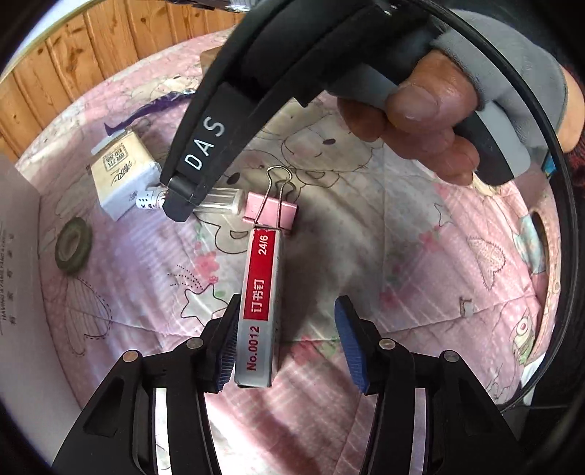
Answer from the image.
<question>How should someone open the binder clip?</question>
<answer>Squeeze its metal handles together</answer>
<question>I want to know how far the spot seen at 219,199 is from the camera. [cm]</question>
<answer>About 14.2 cm</answer>
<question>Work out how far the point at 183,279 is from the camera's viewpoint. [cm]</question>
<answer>About 12.6 cm</answer>
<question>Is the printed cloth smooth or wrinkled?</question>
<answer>The printed cloth is wrinkled.</answer>
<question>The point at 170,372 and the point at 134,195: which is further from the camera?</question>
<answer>The point at 134,195</answer>
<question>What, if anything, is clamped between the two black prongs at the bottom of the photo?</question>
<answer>Nothing, they are spread apart</answer>
